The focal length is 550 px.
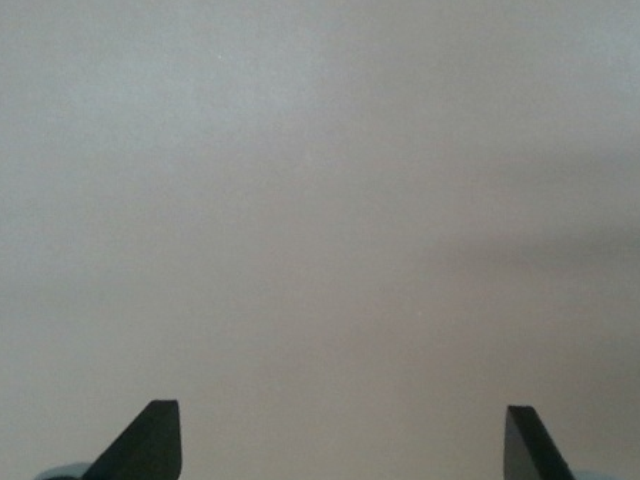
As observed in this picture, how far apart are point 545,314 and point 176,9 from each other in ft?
1.659

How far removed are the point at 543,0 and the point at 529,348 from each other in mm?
368

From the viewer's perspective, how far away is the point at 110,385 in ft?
2.219

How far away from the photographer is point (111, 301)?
0.652 m

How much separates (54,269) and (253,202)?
9.51 inches

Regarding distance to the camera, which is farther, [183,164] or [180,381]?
[180,381]

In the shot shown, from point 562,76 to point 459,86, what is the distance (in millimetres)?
104

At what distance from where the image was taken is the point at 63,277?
0.653 m

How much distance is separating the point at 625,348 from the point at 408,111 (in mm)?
357

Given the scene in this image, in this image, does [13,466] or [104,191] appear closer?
[104,191]

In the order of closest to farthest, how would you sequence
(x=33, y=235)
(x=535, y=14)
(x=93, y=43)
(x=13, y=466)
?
(x=535, y=14) < (x=93, y=43) < (x=33, y=235) < (x=13, y=466)

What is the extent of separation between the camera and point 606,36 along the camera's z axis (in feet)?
1.704

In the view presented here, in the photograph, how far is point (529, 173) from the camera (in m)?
0.559

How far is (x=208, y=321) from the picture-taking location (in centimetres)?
64.3

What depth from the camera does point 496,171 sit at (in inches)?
22.17

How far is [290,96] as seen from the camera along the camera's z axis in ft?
1.887

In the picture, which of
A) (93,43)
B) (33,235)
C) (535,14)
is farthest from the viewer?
(33,235)

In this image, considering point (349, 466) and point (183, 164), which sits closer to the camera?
point (183, 164)

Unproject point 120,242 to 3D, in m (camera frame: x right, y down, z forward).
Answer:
(-0.218, 0.003, 0.635)

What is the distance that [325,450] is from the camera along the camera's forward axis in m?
0.660

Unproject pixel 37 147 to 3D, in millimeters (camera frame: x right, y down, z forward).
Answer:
(-301, -100, 623)

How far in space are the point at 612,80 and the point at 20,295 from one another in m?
0.687

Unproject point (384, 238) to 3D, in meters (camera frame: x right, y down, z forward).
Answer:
(0.070, -0.002, 0.595)
